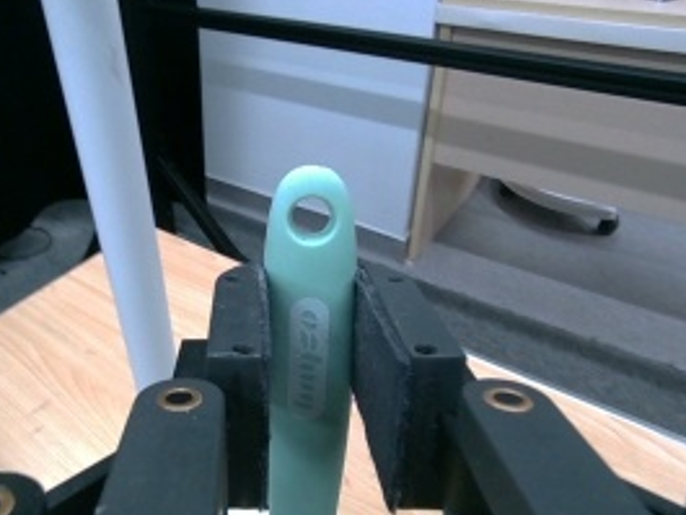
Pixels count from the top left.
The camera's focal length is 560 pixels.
(1) How far is it from the spot at x=47, y=311 over to the spot at x=526, y=166, in metres? Just the number.
Solution: 1.20
(2) Would the spot at x=480, y=397 be farther from the viewpoint than the spot at x=578, y=42?
Solution: no
(3) Less than 0.6 metres from the camera: is that where the spot at x=526, y=166 is?
Solution: no
(4) Is the spot at x=47, y=311 in front of the spot at x=16, y=99, as seen from the camera?
Solution: yes
(5) Of the spot at x=462, y=291 and the spot at x=550, y=34, which has the smaller depth?
Solution: spot at x=550, y=34
